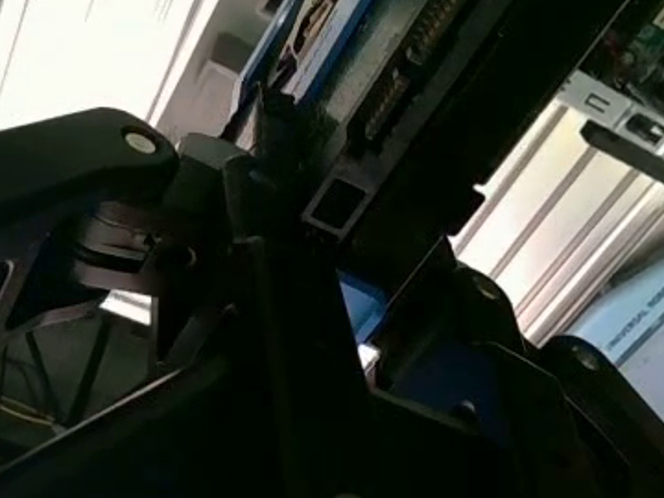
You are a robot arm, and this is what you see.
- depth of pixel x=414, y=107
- 0.11 m.
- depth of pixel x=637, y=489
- 0.10 m.
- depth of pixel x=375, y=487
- 0.07 m.
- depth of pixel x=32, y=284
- 0.10 m.
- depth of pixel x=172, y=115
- 0.51 m.
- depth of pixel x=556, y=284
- 0.61 m.
